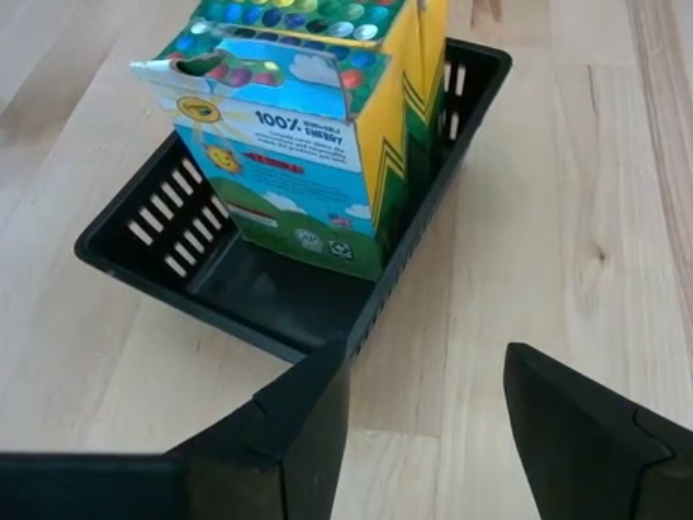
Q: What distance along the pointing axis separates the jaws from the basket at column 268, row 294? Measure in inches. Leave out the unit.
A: 4.3
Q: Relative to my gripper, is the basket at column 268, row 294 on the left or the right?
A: left
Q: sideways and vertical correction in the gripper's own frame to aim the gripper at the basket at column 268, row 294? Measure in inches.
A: left: 2.4 and down: 1.1
